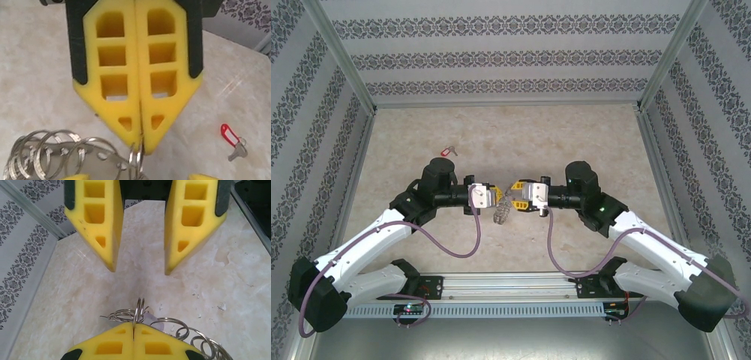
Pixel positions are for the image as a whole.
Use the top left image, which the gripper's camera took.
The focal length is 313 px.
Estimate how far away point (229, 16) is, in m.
0.821
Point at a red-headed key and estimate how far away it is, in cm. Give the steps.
Location: (227, 134)
Opposite edges: (230, 127), (238, 156)
Span in the image = sqrt((238 - 230)^2 + (156 - 127)^2) = 30 px
True span: about 5.1 cm
Distance = focal length * true span / span in the image = 313 * 5.1 / 30 = 53.2 cm
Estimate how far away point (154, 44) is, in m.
0.118
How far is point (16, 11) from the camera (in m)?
0.493
